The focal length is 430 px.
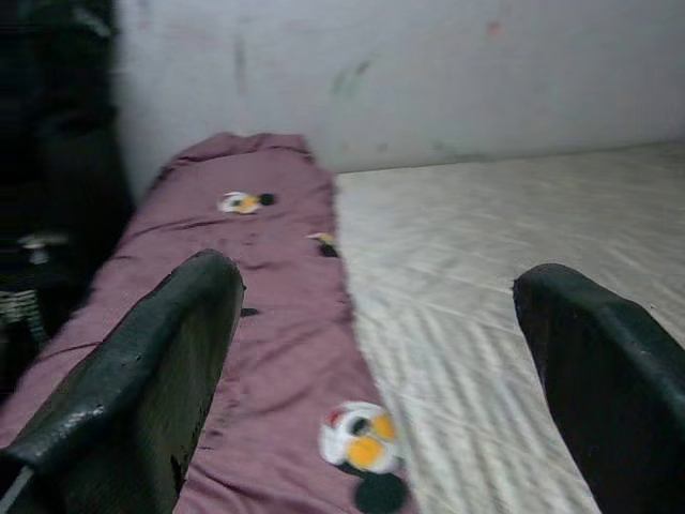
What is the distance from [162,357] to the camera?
0.209 feet

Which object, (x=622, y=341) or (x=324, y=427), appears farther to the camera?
(x=324, y=427)

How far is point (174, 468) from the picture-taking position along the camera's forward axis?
7.0 centimetres

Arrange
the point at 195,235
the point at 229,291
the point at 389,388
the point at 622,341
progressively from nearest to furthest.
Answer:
the point at 622,341, the point at 229,291, the point at 389,388, the point at 195,235

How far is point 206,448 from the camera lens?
0.480m

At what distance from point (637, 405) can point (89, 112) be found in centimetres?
115.6

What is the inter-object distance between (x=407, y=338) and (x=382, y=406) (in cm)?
14.5

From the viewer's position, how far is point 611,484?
70mm

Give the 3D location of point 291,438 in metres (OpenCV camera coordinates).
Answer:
(-0.057, 0.204, 0.483)

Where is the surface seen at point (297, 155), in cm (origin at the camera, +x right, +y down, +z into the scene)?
(-13.0, -27.3, 122.6)

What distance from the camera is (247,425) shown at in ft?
1.647

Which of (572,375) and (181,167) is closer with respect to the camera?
(572,375)

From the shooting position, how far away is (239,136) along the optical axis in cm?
128.3

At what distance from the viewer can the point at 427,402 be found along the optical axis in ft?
1.776

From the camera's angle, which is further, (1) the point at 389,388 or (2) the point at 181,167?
(2) the point at 181,167

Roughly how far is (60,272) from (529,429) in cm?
104.0

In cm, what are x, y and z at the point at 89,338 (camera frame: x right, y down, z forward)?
(-39.5, 13.3, 67.9)

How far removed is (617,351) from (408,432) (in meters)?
0.479

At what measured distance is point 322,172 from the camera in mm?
1183

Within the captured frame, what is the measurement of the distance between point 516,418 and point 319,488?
244 mm

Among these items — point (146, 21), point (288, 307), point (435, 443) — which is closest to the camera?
point (435, 443)

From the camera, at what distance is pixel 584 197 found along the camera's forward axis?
1080mm

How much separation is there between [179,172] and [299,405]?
86.5 cm
